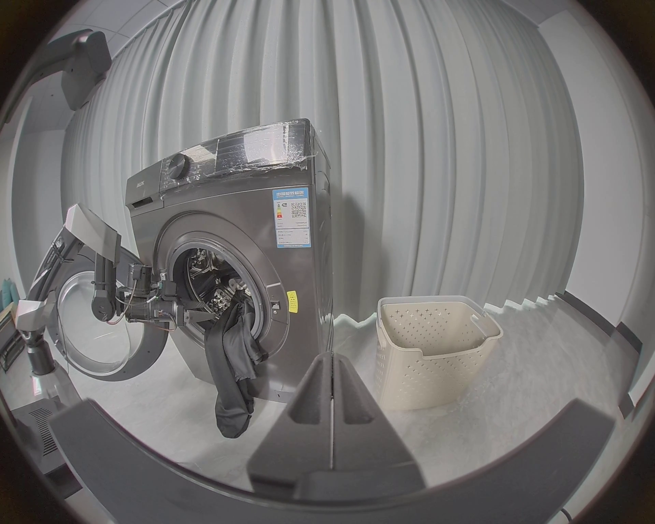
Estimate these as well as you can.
How much more depth does point (399, 243) have than point (194, 225)?

Roughly 54.0 cm.

checking depth order, point (349, 232) or point (281, 328) nearer the camera?

It looks like point (281, 328) is nearer.

Compute the norm of the vector from point (281, 328) to point (471, 329).

Straight line: 67.3 cm.

